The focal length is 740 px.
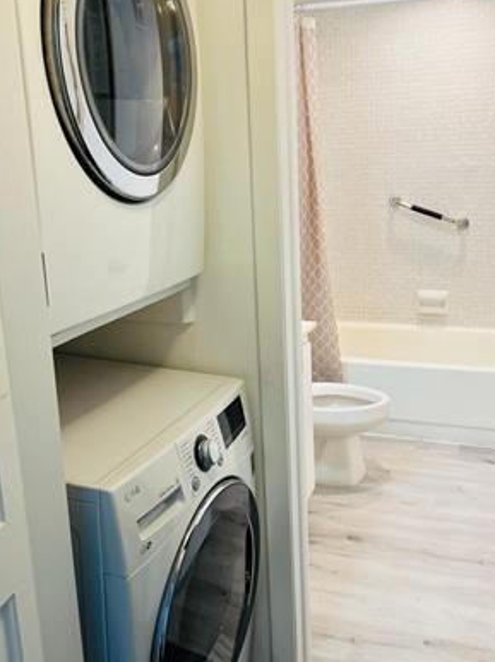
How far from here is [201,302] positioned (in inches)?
70.4

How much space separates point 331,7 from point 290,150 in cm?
276

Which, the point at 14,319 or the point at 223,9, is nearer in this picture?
the point at 14,319

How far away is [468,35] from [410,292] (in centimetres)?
138

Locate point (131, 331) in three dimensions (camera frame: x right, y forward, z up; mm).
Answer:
(-303, 1909, -2)

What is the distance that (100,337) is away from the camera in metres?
1.97

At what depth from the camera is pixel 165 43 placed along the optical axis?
1496mm

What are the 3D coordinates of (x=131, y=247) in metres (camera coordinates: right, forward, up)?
(-0.23, 1.43, 0.16)

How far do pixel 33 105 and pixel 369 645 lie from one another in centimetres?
184

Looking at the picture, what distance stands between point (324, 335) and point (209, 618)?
7.88ft

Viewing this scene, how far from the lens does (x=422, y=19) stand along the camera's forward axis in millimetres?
3909

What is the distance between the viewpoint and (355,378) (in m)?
3.84

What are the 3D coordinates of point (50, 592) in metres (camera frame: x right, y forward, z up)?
(-0.30, 1.10, -0.39)

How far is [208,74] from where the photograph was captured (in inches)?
64.7

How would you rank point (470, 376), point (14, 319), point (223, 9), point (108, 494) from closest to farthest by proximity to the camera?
point (14, 319), point (108, 494), point (223, 9), point (470, 376)

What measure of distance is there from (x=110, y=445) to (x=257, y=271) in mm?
543

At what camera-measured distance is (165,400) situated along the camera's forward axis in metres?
1.66

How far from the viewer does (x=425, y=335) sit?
423cm

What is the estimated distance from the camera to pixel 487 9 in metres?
3.78

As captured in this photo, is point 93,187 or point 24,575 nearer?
point 24,575

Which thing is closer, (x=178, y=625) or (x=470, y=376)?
(x=178, y=625)

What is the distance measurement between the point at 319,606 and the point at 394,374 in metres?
1.56

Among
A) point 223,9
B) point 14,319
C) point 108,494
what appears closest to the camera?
point 14,319
